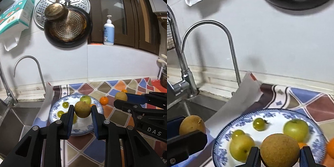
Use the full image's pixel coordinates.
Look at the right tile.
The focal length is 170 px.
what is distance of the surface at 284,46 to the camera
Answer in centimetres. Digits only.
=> 42.2
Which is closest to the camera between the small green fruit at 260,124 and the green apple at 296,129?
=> green apple
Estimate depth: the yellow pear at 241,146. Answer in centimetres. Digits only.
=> 27.5
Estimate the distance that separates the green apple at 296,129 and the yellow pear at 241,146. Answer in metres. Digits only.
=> 0.103
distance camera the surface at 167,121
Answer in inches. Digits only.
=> 5.9
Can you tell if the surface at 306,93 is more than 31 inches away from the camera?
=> No
